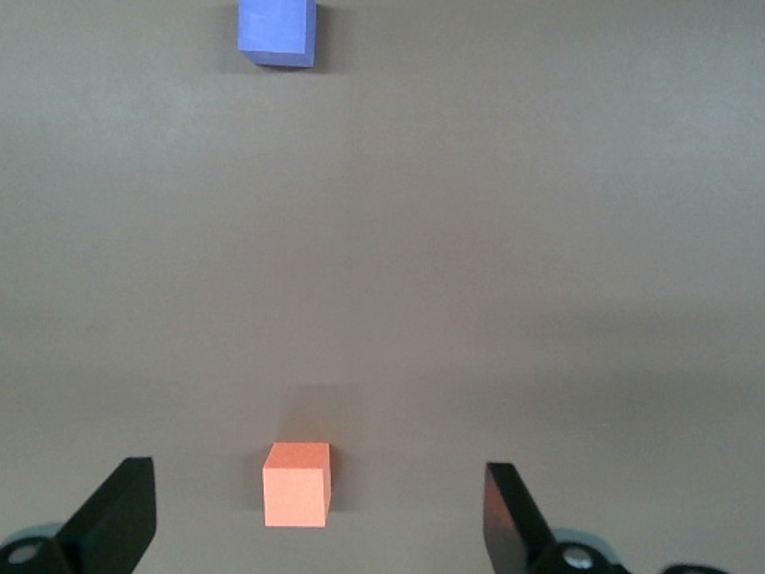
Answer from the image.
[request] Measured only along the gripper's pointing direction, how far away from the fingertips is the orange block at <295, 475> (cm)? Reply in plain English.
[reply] Depth-wise, along the approach, the orange block at <295, 475> lies in front of the fingers by 36.7 cm.
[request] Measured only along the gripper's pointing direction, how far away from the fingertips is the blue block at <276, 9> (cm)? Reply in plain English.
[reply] Depth-wise, along the approach, the blue block at <276, 9> lies in front of the fingers by 34.8 cm.
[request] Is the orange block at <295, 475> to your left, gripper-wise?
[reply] Yep
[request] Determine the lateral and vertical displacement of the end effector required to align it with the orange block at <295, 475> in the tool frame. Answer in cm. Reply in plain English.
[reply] To center the orange block at <295, 475> on the tool axis, the gripper moves 5.1 cm to the left and 18.7 cm down.
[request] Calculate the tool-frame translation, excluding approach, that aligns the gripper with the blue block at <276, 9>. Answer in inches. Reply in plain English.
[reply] To line the gripper up with the blue block at <276, 9> in its own frame, it should move 2.4 in to the left and 9.5 in up.
